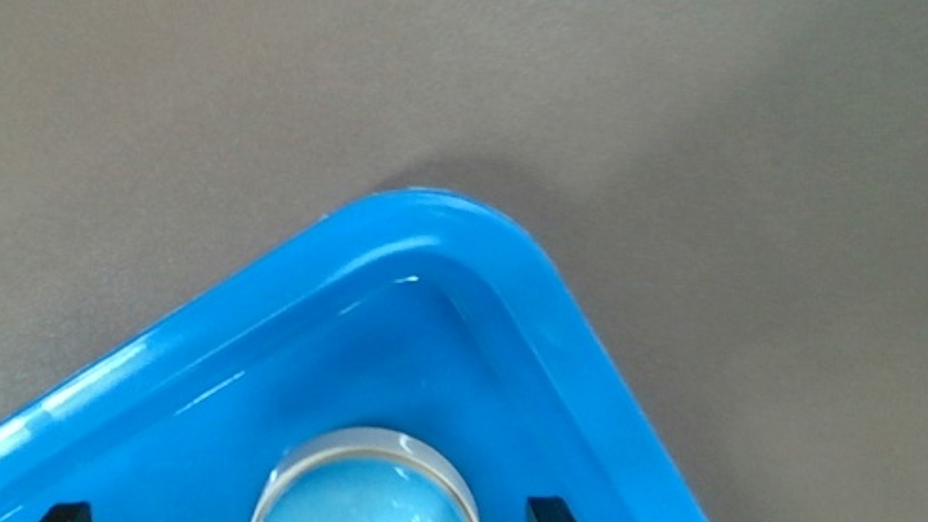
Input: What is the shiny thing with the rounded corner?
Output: It looks like a blue plastic tray.
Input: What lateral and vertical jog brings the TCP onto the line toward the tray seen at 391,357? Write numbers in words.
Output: Twenty-one millimetres to the right and twenty-four millimetres up.
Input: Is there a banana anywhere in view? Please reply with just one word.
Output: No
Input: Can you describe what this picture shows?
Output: The corner of a glossy blue tray rests on a plain greyish-brown surface, with a round, white-rimmed object inside it and two dark tips at the bottom edge.
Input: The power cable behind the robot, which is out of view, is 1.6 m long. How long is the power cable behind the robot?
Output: The power cable is 1.6 m long.
